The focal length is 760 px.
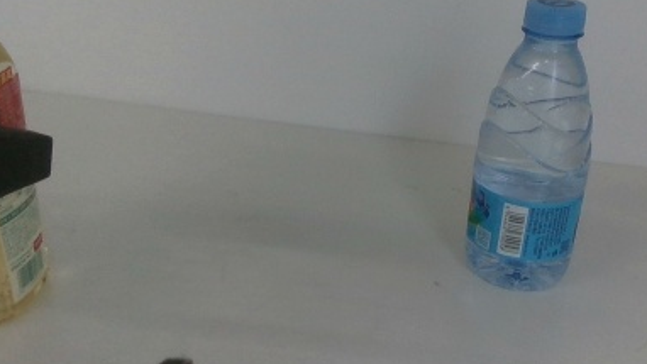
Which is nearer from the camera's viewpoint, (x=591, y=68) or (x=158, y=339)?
(x=158, y=339)

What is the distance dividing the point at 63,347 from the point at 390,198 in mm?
260

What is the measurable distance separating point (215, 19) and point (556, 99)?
0.342 m

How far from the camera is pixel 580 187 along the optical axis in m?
0.431

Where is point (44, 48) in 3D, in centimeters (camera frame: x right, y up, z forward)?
(-24.1, 11.6, 69.7)

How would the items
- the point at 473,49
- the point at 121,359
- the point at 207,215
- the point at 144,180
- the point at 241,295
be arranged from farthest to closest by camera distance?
the point at 473,49 > the point at 144,180 > the point at 207,215 > the point at 241,295 > the point at 121,359

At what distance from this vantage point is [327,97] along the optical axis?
662 millimetres

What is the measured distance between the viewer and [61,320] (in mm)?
417

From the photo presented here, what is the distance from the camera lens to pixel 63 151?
61.8 cm

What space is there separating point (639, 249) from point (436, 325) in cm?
18.2

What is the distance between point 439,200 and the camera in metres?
0.570

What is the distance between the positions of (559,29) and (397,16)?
0.825ft

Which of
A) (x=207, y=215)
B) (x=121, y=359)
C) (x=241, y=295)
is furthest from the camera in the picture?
(x=207, y=215)

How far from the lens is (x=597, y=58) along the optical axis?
23.48 inches

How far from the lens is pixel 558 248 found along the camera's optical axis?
0.438 metres

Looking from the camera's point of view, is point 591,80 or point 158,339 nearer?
point 158,339

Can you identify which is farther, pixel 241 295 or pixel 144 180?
pixel 144 180

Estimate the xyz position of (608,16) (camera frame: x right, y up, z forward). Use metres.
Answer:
(0.220, 0.128, 0.580)

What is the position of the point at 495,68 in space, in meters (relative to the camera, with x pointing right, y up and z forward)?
(0.140, 0.093, 0.618)

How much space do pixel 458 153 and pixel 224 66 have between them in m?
0.214

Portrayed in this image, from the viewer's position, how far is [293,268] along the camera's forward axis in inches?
18.56

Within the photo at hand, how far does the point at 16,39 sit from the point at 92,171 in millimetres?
190

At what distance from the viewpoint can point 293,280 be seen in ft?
1.506
